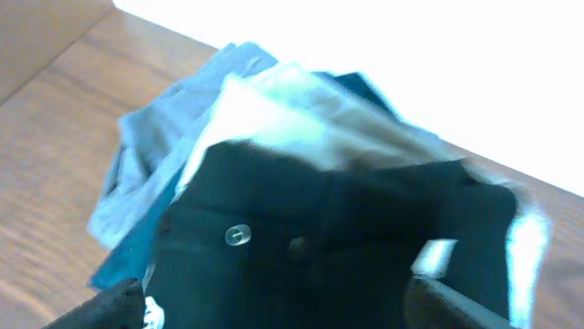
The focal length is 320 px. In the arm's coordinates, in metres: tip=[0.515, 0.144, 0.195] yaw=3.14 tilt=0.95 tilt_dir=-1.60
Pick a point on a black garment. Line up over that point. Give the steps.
Black garment: pixel (290, 294)
Spot straight below the gripper: (268, 322)
Offset right in the image ≈ 0.013 m
Offset up in the image ≈ 0.015 m
Image right, in the arm's axes = (cos(yaw), sin(yaw)) = (cos(3.14), sin(3.14)) = (-1.000, 0.002)
Image up, in the arm's axes = (-sin(yaw), cos(yaw)) = (-0.002, -1.000)
Move = offset right · image right + offset up · image up = 0.013 · (-1.000, 0.002) + 0.015 · (-0.002, -1.000) = (-0.013, -0.015) m
Goal = tip + move = (0.515, 0.144) + (-0.013, -0.015) = (0.502, 0.129) m
Distance to move = √((-0.013)² + (-0.015)²) = 0.01985 m
Lined up already (within 0.02 m)? 0.01985 < 0.02, so yes
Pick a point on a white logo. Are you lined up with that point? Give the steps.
White logo: pixel (153, 314)
Spot straight below the gripper: (268, 322)
Offset right in the image ≈ -0.068 m
Offset up in the image ≈ 0.003 m
Image right, in the arm's axes = (cos(yaw), sin(yaw)) = (cos(3.14), sin(3.14)) = (-1.000, 0.002)
Image up, in the arm's axes = (-sin(yaw), cos(yaw)) = (-0.002, -1.000)
Move = offset right · image right + offset up · image up = -0.068 · (-1.000, 0.002) + 0.003 · (-0.002, -1.000) = (0.068, -0.003) m
Goal = tip + move = (0.515, 0.144) + (0.068, -0.003) = (0.583, 0.141) m
Distance to move = √(0.068² + (-0.003)²) = 0.068 m
Lined up (within 0.02 m)? 0.068 ≥ 0.02, so no
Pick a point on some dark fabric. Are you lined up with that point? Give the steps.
Dark fabric: pixel (125, 263)
Spot straight below the gripper: (268, 322)
Offset right in the image ≈ -0.117 m
Offset up in the image ≈ 0.047 m
Image right, in the arm's axes = (cos(yaw), sin(yaw)) = (cos(3.14), sin(3.14)) = (-1.000, 0.002)
Image up, in the arm's axes = (-sin(yaw), cos(yaw)) = (-0.002, -1.000)
Move = offset right · image right + offset up · image up = -0.117 · (-1.000, 0.002) + 0.047 · (-0.002, -1.000) = (0.117, -0.047) m
Goal = tip + move = (0.515, 0.144) + (0.117, -0.047) = (0.632, 0.097) m
Distance to move = √(0.117² + (-0.047)²) = 0.126 m
Lined up (within 0.02 m)? 0.126 ≥ 0.02, so no
